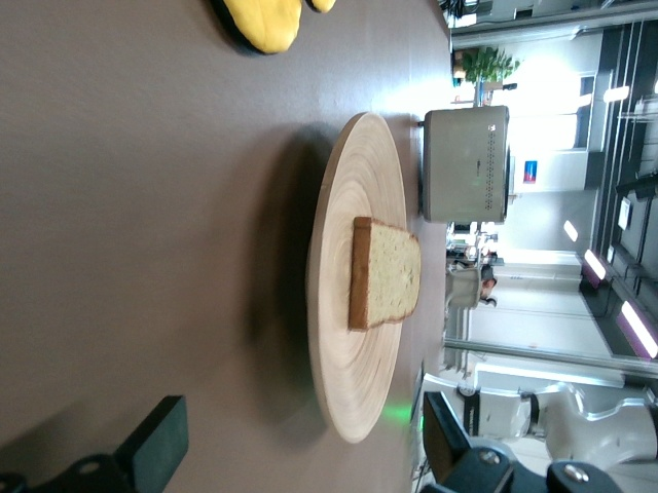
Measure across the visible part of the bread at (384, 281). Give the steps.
True size ≈ 10.6 cm
Edges: (382, 323), (388, 225)
Size in pixels = √((388 − 382)² + (323 − 225)²) = 98 px
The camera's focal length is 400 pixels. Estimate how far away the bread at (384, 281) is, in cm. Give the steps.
Distance = focal length × true size / size in pixels = 400 × 10.6 / 98 = 43.3 cm
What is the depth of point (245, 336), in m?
0.253
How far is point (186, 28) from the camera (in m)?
0.191
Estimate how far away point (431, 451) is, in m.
0.134
